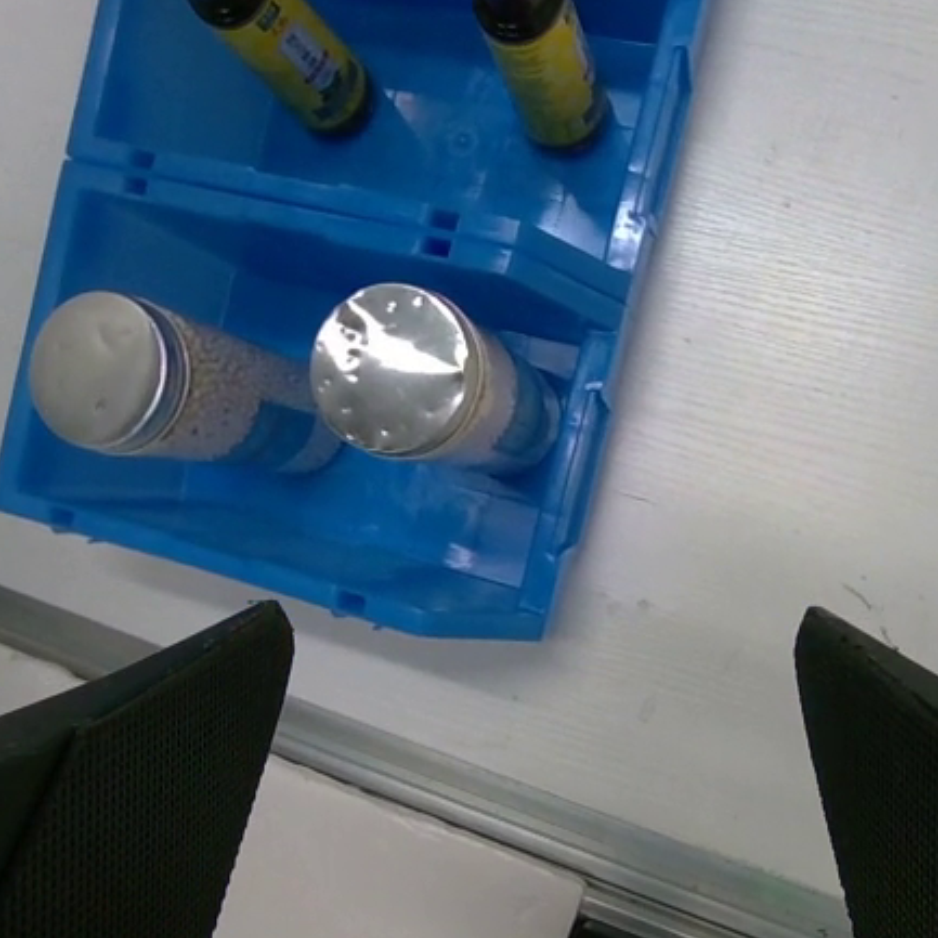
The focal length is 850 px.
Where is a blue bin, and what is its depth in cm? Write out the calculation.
Position in the image: (202, 204)
Edge pixels: (57, 201), (622, 327)
Apparent size = sqrt((622 - 57)^2 + (327 - 201)^2) = 579 px
Real size: about 24.2 cm
Depth = focal length * real size / apparent size = 850 * 24.2 / 579 = 35.5 cm
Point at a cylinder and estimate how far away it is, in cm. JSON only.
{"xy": [131, 378], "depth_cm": 30.0}
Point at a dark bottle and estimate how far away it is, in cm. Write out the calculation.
Position in the image: (536, 35)
Edge pixels: (505, 79), (587, 46)
Apparent size = sqrt((587 - 505)^2 + (79 - 46)^2) = 88 px
Real size: about 3.7 cm
Depth = focal length * real size / apparent size = 850 * 3.7 / 88 = 35.7 cm
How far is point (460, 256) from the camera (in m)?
0.32
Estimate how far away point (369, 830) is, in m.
0.44
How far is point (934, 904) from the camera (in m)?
0.09
